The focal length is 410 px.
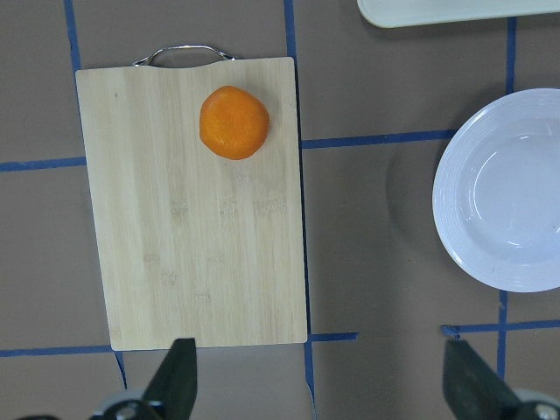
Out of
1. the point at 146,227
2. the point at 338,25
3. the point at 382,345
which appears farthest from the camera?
the point at 382,345

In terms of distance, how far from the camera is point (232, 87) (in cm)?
40.2

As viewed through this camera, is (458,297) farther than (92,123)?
Yes

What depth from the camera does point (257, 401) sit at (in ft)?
1.718

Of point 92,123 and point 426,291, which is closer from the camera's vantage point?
point 92,123

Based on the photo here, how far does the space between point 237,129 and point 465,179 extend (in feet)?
0.848

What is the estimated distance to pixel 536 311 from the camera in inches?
19.63

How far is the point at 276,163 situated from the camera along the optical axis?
1.507 feet

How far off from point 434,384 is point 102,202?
465 millimetres

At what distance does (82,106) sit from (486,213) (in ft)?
1.561

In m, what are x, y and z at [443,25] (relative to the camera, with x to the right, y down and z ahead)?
(0.176, -0.203, 0.442)

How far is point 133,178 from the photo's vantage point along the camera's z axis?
1.521ft

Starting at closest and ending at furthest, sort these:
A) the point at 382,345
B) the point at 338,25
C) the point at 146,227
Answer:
1. the point at 338,25
2. the point at 146,227
3. the point at 382,345

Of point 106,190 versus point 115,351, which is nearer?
point 106,190

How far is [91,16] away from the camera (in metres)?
0.446

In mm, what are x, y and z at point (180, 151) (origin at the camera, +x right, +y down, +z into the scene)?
(-115, -68, 458)

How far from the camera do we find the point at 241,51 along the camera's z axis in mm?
451

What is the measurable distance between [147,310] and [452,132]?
0.416 metres

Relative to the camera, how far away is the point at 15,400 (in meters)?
0.530

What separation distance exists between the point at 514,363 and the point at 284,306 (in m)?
0.301

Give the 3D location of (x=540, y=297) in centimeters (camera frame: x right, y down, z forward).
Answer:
(31.6, 10.6, 49.6)

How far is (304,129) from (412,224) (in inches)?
6.70

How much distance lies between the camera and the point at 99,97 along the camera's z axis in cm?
45.0
